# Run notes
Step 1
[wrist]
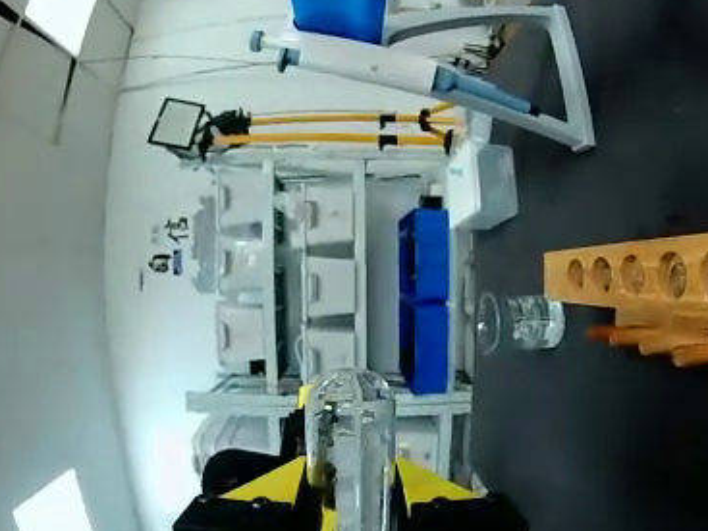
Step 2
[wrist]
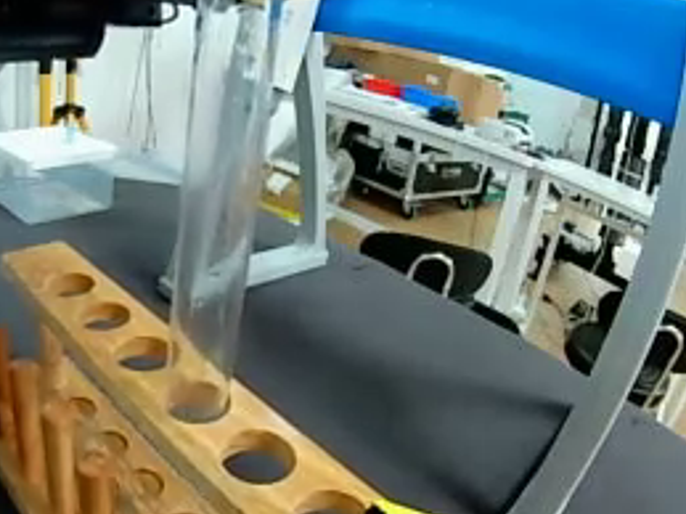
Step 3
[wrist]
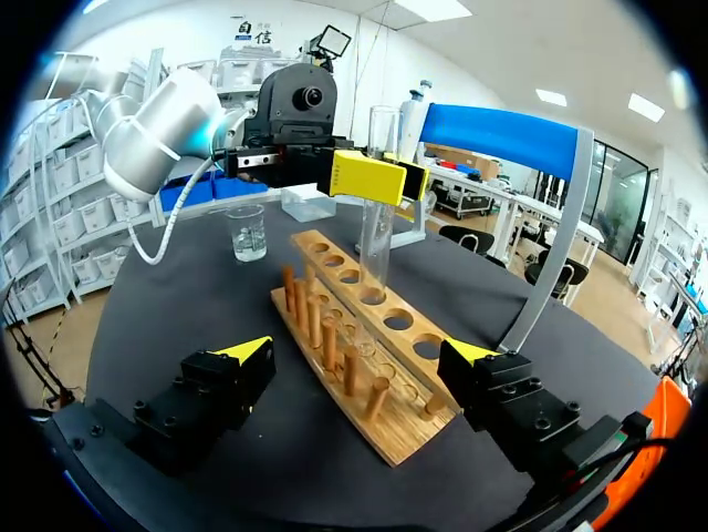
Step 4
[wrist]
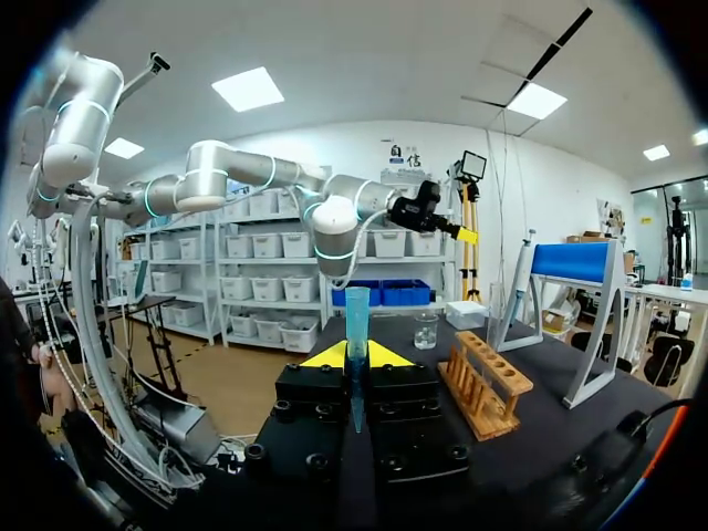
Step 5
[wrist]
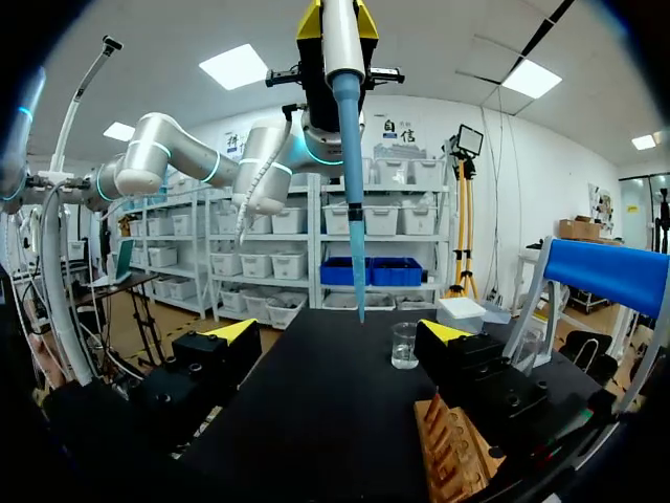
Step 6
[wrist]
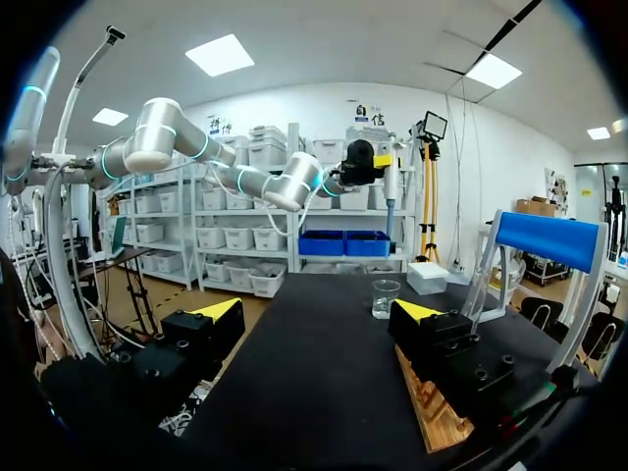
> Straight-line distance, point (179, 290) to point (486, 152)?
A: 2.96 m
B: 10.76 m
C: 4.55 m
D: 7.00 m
C
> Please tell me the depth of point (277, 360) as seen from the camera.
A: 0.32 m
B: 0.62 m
A
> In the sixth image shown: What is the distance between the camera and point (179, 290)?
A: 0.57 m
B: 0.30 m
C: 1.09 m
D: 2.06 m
D
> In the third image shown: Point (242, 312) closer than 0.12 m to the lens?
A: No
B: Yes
A
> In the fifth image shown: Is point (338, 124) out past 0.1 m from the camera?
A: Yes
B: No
A
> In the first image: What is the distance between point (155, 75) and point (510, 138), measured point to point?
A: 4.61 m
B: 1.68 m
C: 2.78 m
C
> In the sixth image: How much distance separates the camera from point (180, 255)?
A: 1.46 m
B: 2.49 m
B
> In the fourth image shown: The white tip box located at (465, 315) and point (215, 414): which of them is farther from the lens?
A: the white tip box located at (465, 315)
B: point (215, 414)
B
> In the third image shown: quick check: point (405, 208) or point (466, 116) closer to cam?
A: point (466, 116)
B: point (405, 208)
A
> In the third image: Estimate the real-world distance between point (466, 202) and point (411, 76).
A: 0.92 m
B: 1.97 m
B
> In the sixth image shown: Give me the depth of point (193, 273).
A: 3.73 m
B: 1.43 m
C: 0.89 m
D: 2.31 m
D
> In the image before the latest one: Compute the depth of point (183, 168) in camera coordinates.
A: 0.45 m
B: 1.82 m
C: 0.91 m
A
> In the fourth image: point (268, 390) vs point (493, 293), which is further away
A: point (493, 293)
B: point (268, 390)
B
